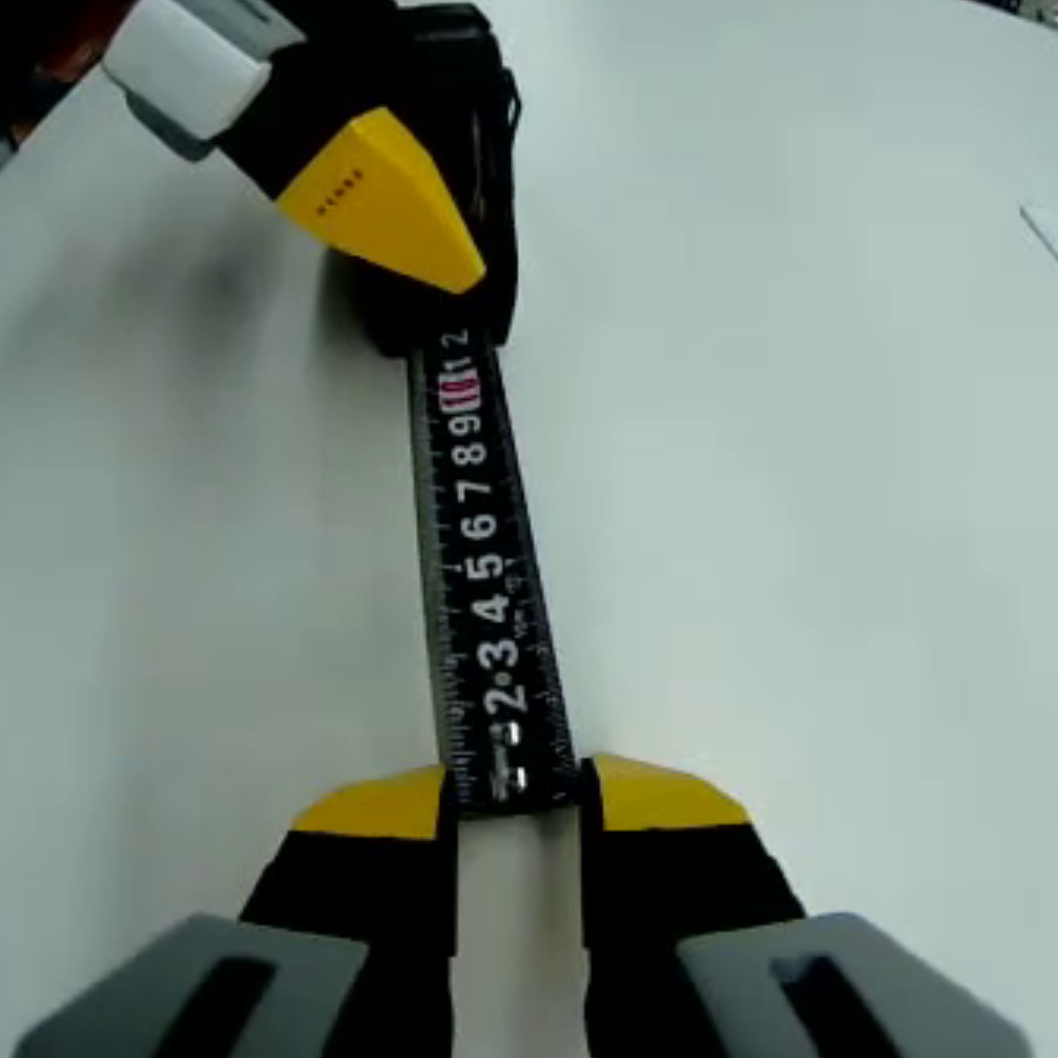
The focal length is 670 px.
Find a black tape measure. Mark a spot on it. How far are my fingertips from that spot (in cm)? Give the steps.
Where the fingertips would meet: pixel (546, 753), depth ≈ 12.5 cm
Black tape measure: pixel (503, 727), depth ≈ 11.4 cm
Forward = object depth − fingertip depth = 11.4 − 12.5 = -1.1 cm
Right of the fingertips ≈ -0.8 cm
Down from the fingertips ≈ -1.1 cm
Total distance = √(forward² + right² + down²) = √((-1.1)² + (-0.8)² + (-1.1)²) = 1.7 cm
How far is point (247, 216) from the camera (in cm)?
24.3
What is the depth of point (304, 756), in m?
0.129
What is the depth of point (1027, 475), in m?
0.164
